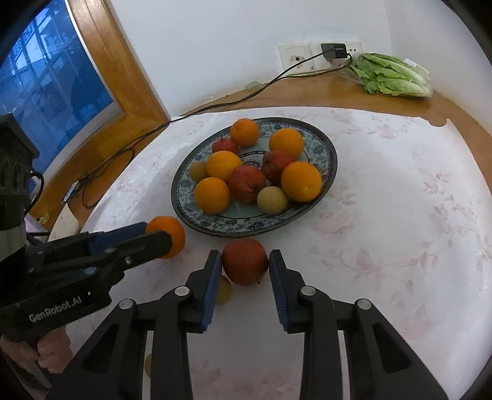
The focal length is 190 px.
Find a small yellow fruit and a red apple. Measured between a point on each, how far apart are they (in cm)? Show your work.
Small yellow fruit: at (272, 200), depth ≈ 14.1 cm
Red apple: at (246, 181), depth ≈ 15.3 cm
Offset in the image plane ≈ 2.5 cm
Depth offset = 15.3 − 14.1 = 1.2 cm
Total distance = √(offset in the image plane² + depth offset²) = √(2.5² + 1.2²) = 2.8 cm
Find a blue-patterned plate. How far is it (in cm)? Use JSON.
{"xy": [241, 220], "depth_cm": 16.0}
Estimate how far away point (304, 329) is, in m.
0.065
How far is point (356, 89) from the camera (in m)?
0.290
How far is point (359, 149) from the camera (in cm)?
18.0
